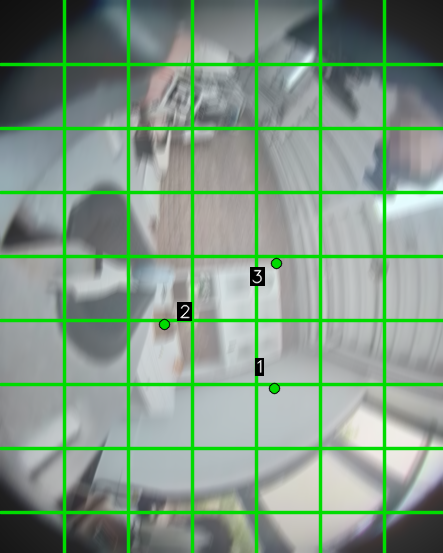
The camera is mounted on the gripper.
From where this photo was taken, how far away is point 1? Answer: 3.5 ft
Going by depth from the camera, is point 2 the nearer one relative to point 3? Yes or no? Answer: yes
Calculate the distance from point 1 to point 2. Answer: 4.3 ft
